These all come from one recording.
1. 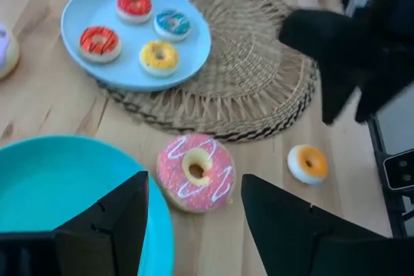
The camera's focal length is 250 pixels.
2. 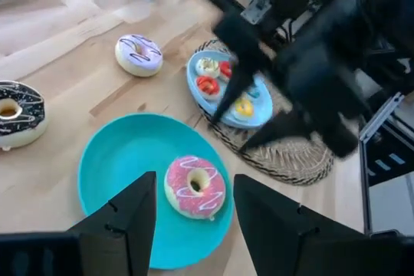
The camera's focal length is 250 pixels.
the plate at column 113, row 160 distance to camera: 30.0cm
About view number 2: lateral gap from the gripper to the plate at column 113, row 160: Left 8.7cm
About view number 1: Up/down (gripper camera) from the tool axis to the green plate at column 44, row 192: Down
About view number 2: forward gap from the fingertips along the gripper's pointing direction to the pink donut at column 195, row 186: 17.8cm
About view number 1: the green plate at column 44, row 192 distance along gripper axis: 10.9cm
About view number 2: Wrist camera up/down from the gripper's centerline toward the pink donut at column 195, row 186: Down
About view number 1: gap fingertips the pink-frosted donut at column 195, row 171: 16.1cm
